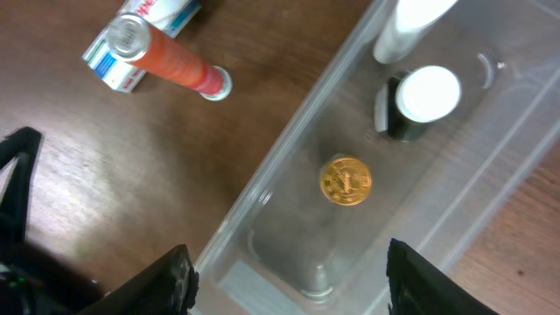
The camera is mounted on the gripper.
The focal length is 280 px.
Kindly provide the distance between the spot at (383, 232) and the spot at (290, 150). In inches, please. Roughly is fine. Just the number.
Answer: 5
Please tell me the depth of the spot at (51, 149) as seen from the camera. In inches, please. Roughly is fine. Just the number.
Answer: 13
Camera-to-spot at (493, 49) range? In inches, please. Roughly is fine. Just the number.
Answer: 10
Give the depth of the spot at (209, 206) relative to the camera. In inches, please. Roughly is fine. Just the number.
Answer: 12
